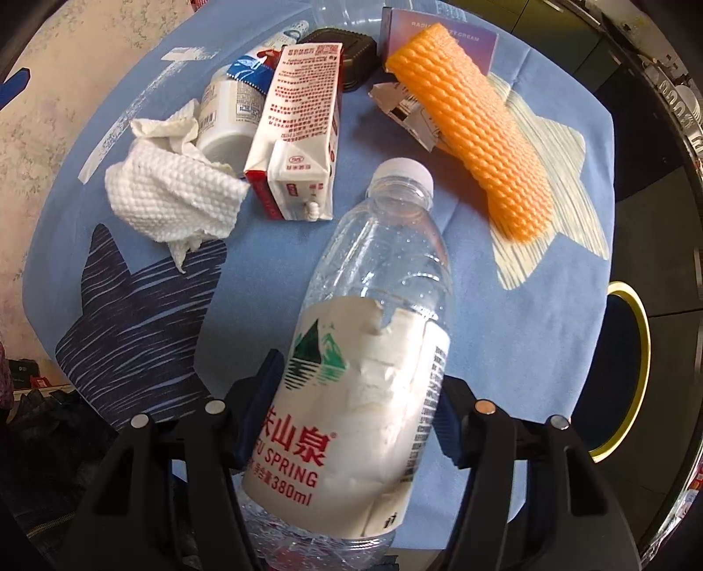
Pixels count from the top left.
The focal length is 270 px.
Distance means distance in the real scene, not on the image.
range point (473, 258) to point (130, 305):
0.263m.
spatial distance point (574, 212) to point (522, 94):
0.167m.
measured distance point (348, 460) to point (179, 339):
0.160m.
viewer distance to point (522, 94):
0.201m.
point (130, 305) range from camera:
0.166m.
